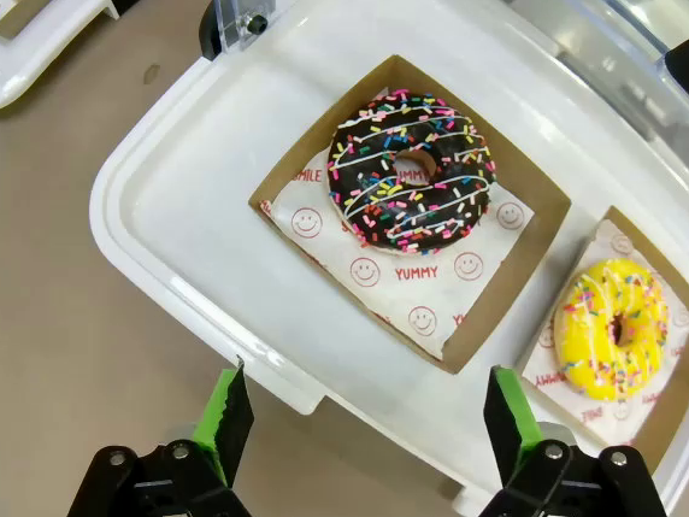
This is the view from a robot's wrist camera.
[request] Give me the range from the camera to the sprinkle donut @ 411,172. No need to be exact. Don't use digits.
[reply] Nine inches.
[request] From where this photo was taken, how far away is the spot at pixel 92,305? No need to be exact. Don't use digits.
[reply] Nine inches.
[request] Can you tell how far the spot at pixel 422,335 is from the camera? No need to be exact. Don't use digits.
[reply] Ten inches.
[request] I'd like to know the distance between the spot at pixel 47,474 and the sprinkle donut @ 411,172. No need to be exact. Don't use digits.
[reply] Twelve inches.
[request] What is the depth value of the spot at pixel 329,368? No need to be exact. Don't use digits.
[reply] Nine inches.
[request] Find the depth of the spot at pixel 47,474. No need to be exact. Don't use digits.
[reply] Eight inches.
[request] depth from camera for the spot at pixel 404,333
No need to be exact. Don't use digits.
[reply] Ten inches.
